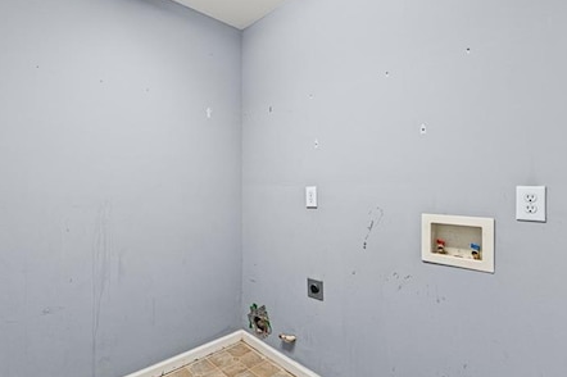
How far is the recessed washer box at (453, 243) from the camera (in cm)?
122.3
